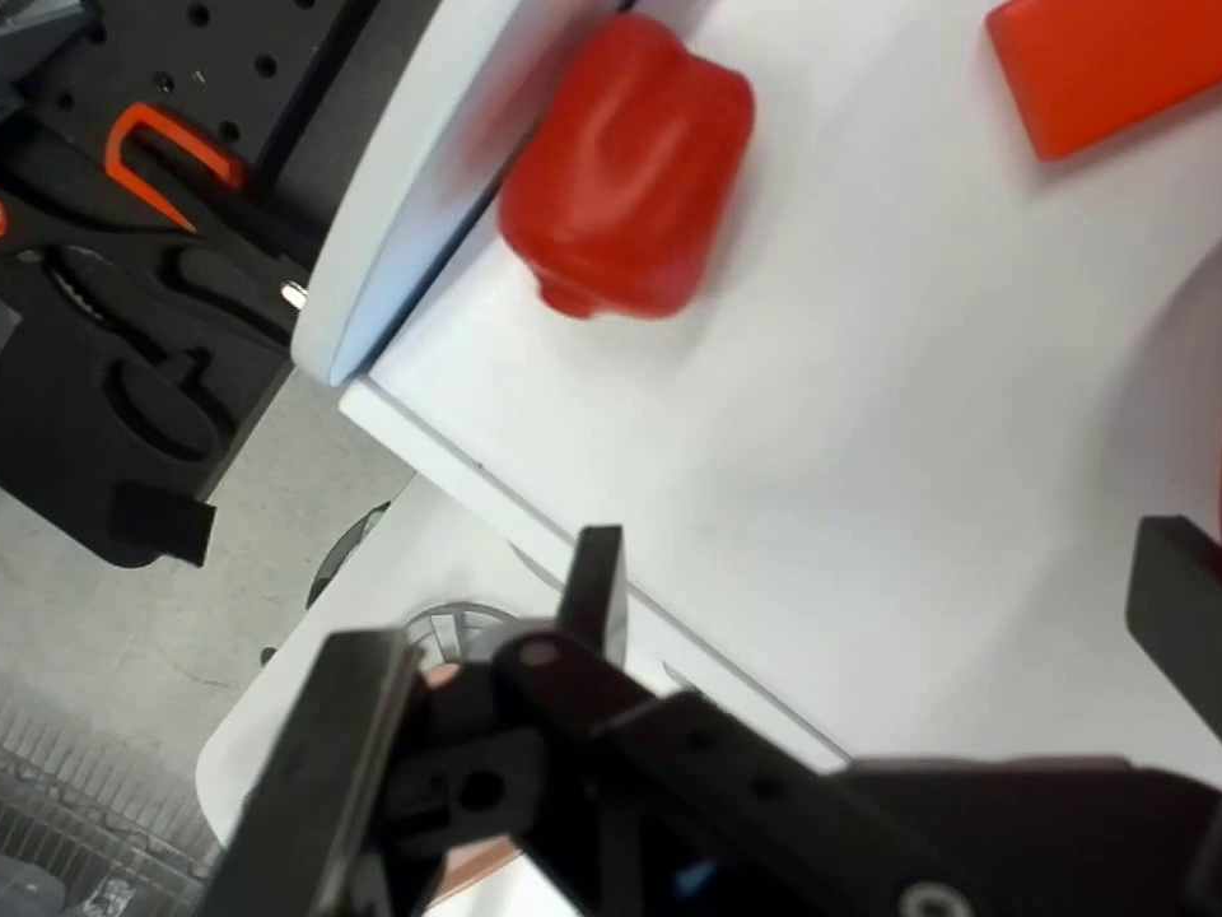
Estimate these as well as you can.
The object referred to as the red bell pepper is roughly 2.1 inches long.
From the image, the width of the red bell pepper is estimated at 1.5 inches.
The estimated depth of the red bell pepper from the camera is 6.5 inches.
